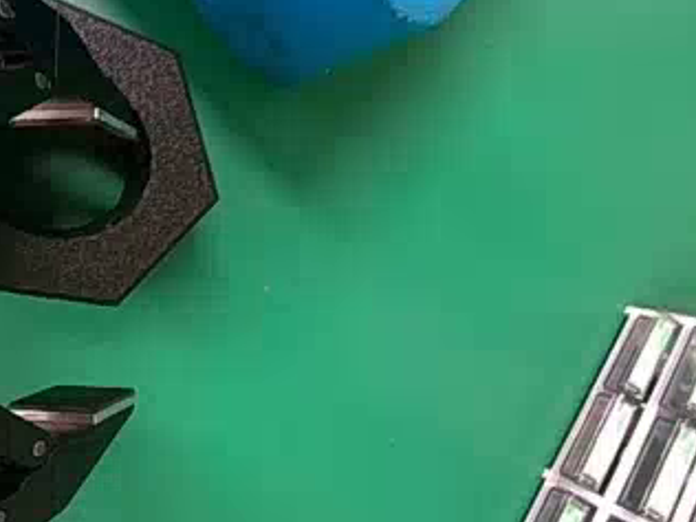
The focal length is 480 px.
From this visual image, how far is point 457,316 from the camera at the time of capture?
0.309m

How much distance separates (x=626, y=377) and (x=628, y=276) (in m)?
0.096

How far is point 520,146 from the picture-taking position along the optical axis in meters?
0.327

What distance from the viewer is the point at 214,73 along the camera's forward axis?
0.695ft

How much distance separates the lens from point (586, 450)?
1.168 feet

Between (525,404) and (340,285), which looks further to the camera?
(525,404)

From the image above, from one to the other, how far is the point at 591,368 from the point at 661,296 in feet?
0.404

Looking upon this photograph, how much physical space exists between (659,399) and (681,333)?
0.195 feet

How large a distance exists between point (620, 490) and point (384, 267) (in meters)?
0.242

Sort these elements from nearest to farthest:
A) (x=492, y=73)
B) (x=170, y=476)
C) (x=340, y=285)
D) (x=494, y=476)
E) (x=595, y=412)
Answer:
(x=170, y=476) → (x=340, y=285) → (x=492, y=73) → (x=494, y=476) → (x=595, y=412)

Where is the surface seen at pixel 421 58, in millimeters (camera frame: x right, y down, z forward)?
(42, -117, 274)

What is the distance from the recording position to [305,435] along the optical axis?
256 mm

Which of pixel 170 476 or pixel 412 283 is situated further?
pixel 412 283

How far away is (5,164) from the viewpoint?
0.560 feet

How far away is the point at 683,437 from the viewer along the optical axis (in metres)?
0.325

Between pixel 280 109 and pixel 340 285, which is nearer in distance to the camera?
pixel 280 109

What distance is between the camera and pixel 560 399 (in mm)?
379

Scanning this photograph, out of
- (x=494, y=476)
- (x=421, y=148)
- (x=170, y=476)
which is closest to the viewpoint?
(x=170, y=476)

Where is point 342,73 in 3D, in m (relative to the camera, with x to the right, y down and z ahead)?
(-0.003, -0.097, 0.247)

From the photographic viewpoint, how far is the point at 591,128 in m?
0.368

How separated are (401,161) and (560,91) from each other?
15.6 cm

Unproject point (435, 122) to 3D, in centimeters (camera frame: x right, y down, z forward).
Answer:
(5.2, -8.3, 28.4)

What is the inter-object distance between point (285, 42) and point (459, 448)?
0.893 feet
